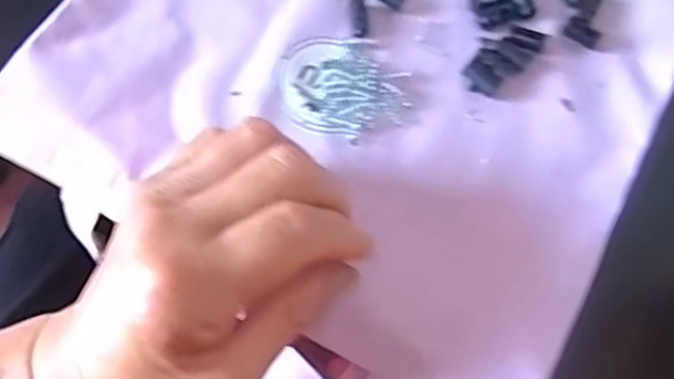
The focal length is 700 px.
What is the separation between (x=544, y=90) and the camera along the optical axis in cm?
32.9

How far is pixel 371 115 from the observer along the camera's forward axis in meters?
0.32

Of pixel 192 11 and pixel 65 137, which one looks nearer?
pixel 65 137

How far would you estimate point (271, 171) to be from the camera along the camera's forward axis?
0.24m

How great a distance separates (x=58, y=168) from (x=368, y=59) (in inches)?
5.87

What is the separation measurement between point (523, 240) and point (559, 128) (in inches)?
2.31

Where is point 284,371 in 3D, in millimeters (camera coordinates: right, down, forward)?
(-28, 97, 366)

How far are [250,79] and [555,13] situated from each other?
148 millimetres

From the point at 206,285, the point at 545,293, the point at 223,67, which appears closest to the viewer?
the point at 206,285

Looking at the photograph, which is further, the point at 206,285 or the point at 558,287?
the point at 558,287

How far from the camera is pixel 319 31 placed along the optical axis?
0.33 m

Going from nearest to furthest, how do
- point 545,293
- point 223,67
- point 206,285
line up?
point 206,285
point 545,293
point 223,67

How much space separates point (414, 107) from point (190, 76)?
4.05 inches

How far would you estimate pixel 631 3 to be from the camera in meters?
0.35

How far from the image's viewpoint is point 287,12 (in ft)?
1.09

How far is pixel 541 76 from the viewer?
331 mm

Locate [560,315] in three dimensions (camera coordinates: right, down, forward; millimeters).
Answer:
(89, 51, 284)

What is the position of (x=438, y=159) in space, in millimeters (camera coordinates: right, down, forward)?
(44, -13, 312)

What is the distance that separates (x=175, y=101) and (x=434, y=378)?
162 mm

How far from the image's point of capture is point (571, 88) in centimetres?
32.9

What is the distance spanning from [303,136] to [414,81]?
5.9 centimetres

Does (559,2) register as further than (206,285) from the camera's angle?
Yes

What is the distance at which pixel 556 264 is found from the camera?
0.29 metres
